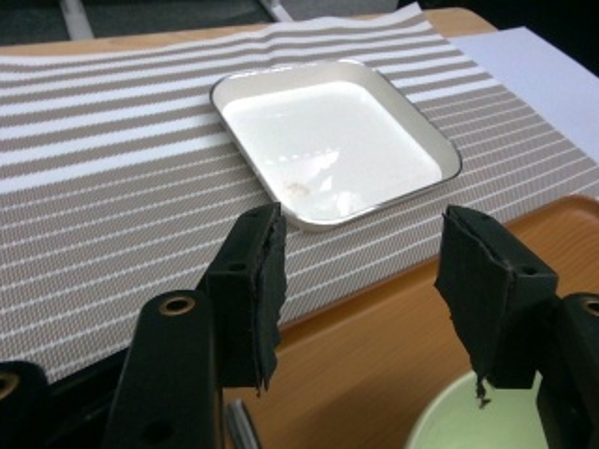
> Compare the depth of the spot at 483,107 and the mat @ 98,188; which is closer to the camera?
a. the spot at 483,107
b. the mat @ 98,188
b
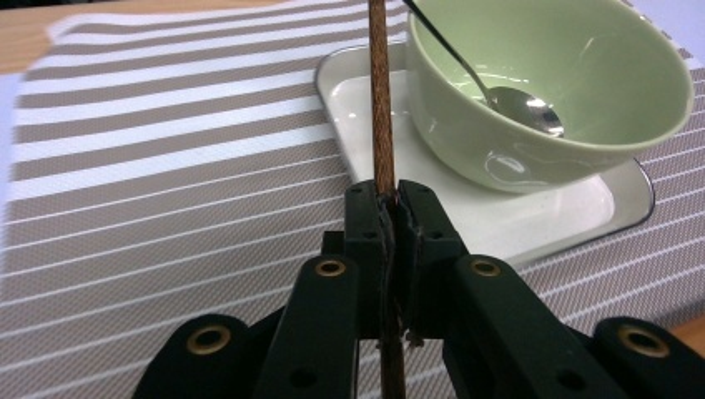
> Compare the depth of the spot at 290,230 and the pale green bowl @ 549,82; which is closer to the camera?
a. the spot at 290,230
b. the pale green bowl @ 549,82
a
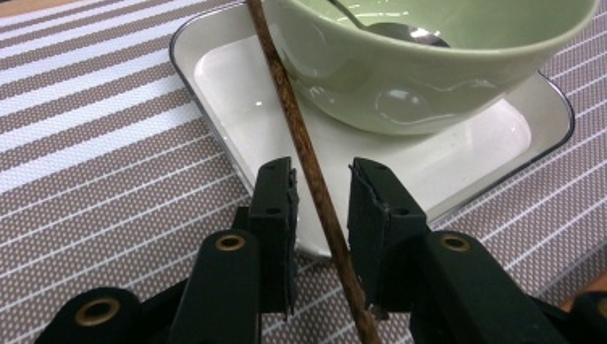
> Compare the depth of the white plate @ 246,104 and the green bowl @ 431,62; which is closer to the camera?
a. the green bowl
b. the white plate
a
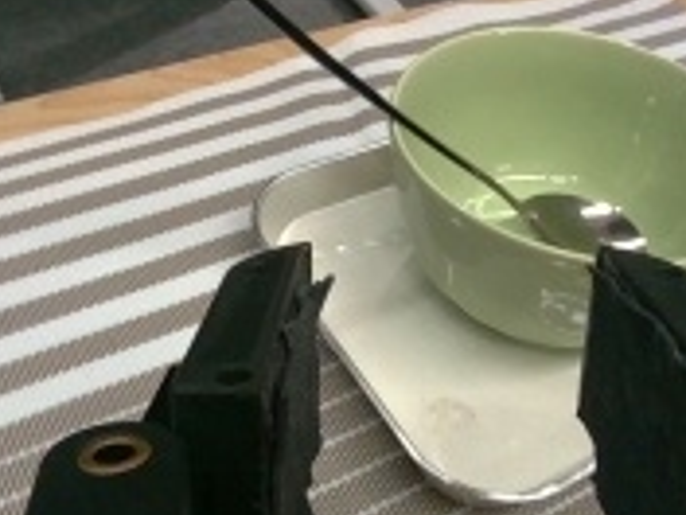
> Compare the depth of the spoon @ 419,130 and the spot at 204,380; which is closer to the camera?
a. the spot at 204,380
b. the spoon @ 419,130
a
